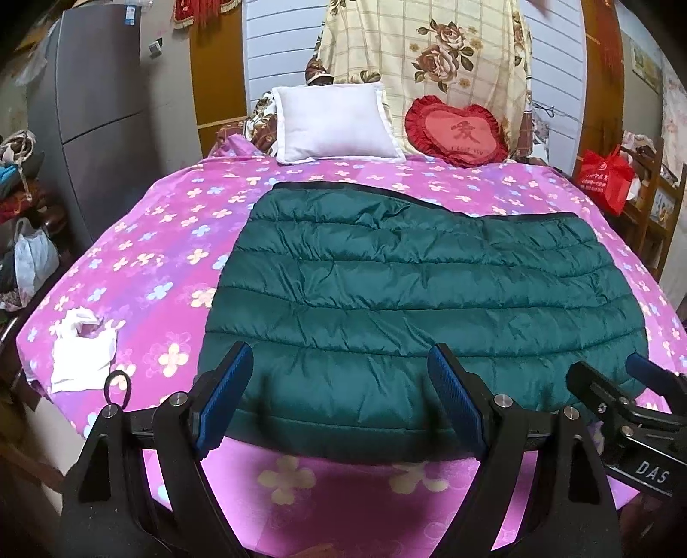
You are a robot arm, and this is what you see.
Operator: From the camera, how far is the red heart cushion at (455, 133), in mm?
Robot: 881
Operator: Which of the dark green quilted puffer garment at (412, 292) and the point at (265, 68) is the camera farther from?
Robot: point at (265, 68)
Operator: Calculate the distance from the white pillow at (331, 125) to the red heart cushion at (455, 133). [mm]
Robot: 522
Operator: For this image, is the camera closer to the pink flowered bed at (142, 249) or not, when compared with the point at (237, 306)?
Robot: no
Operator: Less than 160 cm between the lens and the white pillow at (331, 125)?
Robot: yes
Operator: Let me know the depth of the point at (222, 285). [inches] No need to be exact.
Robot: 8
